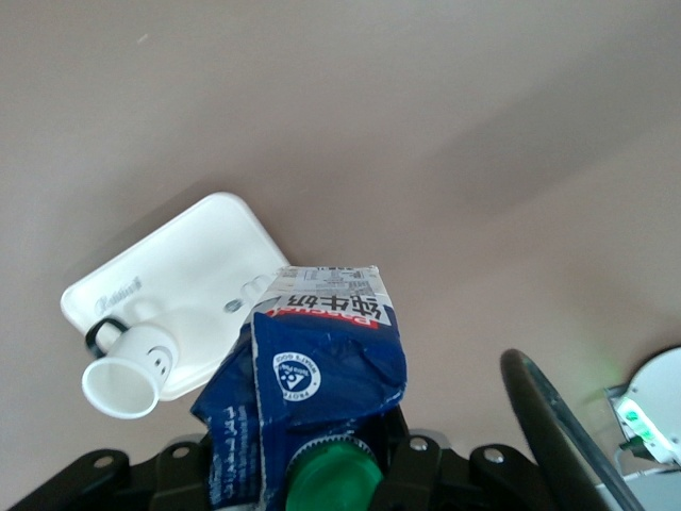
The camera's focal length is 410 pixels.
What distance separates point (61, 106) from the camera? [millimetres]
461 millimetres

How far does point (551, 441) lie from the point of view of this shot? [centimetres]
12.7 centimetres

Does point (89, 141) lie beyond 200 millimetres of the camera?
yes

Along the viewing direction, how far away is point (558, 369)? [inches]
23.6 inches

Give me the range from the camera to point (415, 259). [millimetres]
530 millimetres

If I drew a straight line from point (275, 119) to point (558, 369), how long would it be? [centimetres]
52.5 centimetres

